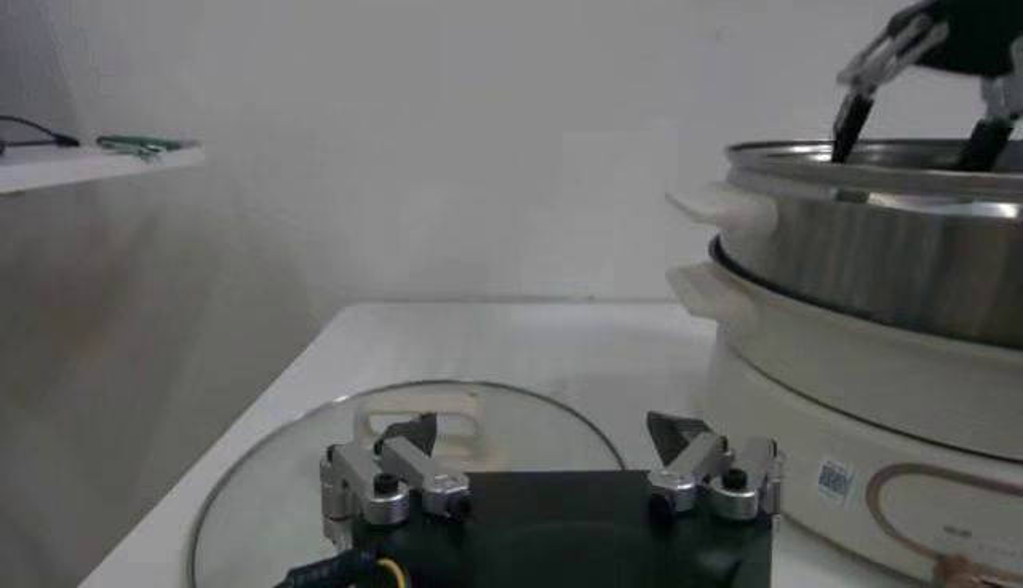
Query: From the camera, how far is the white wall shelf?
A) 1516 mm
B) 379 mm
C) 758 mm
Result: B)
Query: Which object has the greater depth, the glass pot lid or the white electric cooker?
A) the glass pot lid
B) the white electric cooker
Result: A)
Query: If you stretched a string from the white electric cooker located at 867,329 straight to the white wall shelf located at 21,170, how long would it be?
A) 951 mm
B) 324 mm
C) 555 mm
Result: C)
